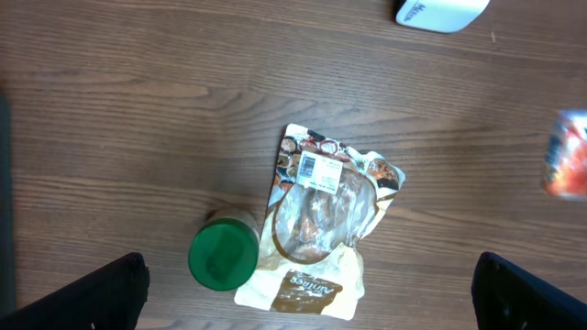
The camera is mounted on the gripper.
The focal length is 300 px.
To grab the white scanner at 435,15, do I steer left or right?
Right
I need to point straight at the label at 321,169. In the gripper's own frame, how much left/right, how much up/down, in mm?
Right: 30 mm, down: 81 mm
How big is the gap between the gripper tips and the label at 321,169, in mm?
~248 mm
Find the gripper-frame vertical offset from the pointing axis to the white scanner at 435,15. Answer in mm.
Up: 78 mm
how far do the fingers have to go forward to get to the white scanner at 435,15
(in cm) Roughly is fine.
~32 cm
